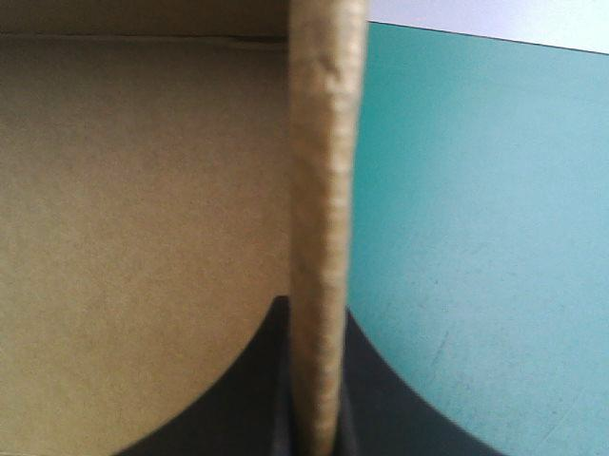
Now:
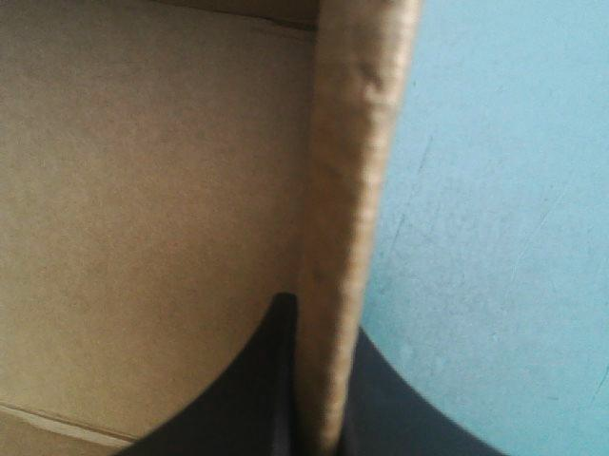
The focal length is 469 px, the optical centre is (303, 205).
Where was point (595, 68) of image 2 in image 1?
[588, 294]
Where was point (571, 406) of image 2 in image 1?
out of view
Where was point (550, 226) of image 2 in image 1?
[541, 438]
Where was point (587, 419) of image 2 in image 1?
out of view
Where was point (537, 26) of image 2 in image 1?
[534, 251]
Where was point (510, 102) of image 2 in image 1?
[507, 313]
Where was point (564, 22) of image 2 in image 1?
[560, 250]
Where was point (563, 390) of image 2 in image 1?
out of view
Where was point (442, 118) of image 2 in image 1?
[445, 319]
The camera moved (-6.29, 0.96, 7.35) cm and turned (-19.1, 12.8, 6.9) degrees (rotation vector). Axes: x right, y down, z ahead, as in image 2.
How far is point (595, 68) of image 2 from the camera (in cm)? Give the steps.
Same point in image 1: (588, 294)
Lens distortion: small
Without the rotation = (588, 294) rotated by (19.1, -12.8, -6.9) degrees = (459, 109)
Parallax in x = 459 - 595 = -136 px
Pixels from centre = 459 - 303 = 156 px
Depth = (focal length · move right - pixels from centre · move ahead) / parallax = (469 · (-6.29) - 156 · 7.35) / (-136) = (-2950.01 - 1146.6) / (-136) = -4096.61 / (-136) = 30.1 cm
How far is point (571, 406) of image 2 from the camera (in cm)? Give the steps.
Same point in image 1: out of view, so can't triangulate
Depth ≈ 28.0 cm
